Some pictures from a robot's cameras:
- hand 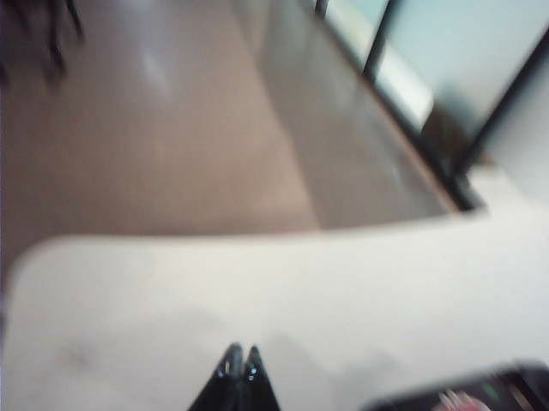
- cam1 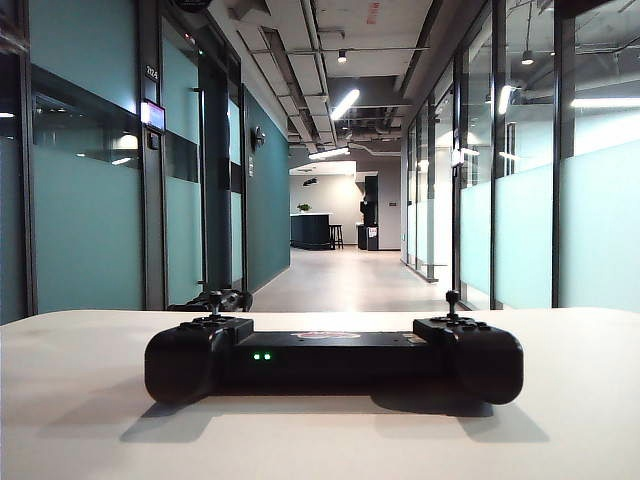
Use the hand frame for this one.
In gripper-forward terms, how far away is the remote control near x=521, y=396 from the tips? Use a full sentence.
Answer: Along the tool axis, the remote control near x=521, y=396 sits beyond the tool tip by 159 millimeters.
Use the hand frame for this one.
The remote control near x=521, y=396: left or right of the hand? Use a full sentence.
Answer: For alignment with the remote control near x=521, y=396, the direction of travel is right.
